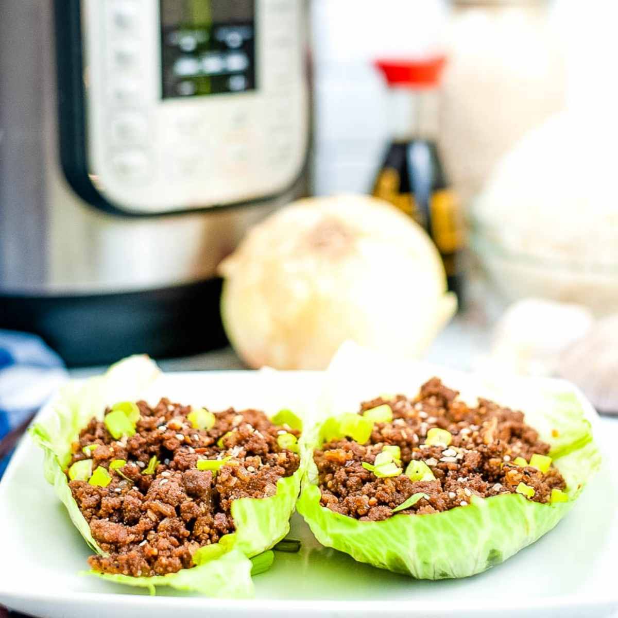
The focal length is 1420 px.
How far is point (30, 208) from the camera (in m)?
0.691
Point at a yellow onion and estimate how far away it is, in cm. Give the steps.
Pixel: (332, 284)
Opposite edges: (221, 299), (444, 271)
Apparent size = sqrt((444 - 221)**2 + (299 - 271)**2) = 225 px
Physical size ~ 11.1 cm
Depth = focal length * physical size / apparent size = 1420 * 11.1 / 225 = 70.1 cm
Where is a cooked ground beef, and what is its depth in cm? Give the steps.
Pixel: (447, 464)
Opposite edges: (319, 472), (547, 444)
Apparent size = sqrt((547 - 319)**2 + (472 - 444)**2) = 230 px
Physical size ~ 8.6 cm
Depth = focal length * physical size / apparent size = 1420 * 8.6 / 230 = 53.1 cm
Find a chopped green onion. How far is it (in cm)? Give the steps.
Pixel: (383, 469)
Opposite edges: (362, 466), (401, 470)
Apparent size = sqrt((401 - 362)**2 + (470 - 466)**2) = 39 px
Physical size ~ 1.4 cm
Depth = focal length * physical size / apparent size = 1420 * 1.4 / 39 = 51.0 cm
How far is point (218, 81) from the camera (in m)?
0.705
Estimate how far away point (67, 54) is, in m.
0.668
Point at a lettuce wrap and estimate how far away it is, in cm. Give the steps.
Pixel: (457, 525)
Opposite edges: (302, 492), (598, 465)
Apparent size = sqrt((598 - 302)**2 + (492 - 465)**2) = 297 px
Physical size ~ 10.5 cm
Depth = focal length * physical size / apparent size = 1420 * 10.5 / 297 = 50.2 cm
